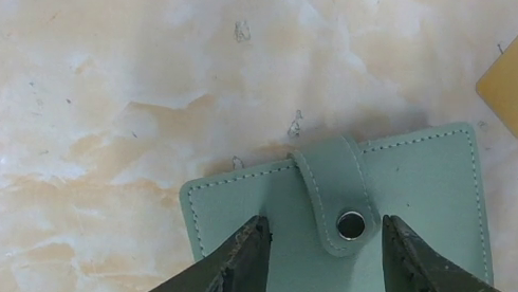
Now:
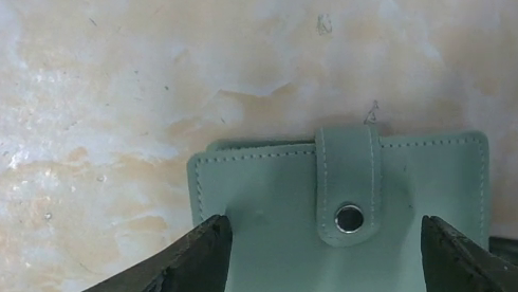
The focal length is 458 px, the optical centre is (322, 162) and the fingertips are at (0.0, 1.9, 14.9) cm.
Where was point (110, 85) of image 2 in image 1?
[0, 98]
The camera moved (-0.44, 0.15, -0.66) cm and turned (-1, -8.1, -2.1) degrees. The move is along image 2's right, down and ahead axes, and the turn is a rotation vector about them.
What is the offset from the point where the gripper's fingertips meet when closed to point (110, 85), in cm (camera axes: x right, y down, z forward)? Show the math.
In image 1: (0, 98)
Lens distortion: small, but there's too little parallax to triangulate reliably
Depth ≈ 16.4 cm
Right of the camera = (x − centre x) × depth ÷ focal length = (110 − 322) × 16.4 ÷ 458 = -7.6 cm
Down from the camera = (y − centre y) × depth ÷ focal length = (85 − 162) × 16.4 ÷ 458 = -2.8 cm
From the fingertips = (right, down, depth) − fingertips = (-7.6, -2.8, 16.4) − (0.0, 1.9, 14.9) = (-7.6, -4.7, 1.5) cm
Between the fingers? no
